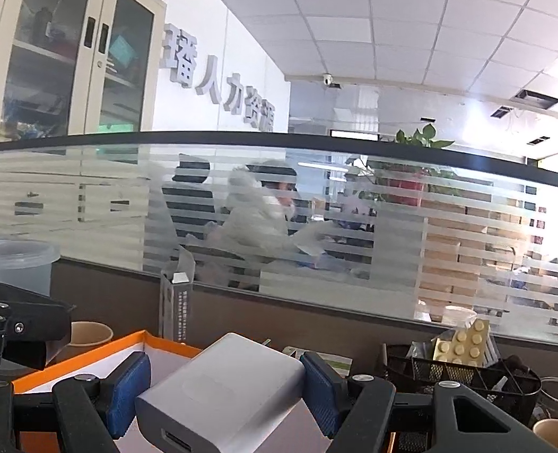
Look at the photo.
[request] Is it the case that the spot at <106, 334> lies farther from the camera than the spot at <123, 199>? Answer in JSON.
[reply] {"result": false}
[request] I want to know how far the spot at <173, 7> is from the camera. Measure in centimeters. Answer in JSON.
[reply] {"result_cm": 224.1}
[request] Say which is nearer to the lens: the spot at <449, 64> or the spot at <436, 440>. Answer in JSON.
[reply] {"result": "spot at <436, 440>"}
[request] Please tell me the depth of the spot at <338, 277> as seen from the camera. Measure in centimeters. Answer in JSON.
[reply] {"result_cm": 50.6}
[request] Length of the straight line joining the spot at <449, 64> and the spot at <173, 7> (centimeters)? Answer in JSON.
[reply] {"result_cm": 288.1}
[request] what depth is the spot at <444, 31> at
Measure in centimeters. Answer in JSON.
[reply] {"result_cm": 298.2}
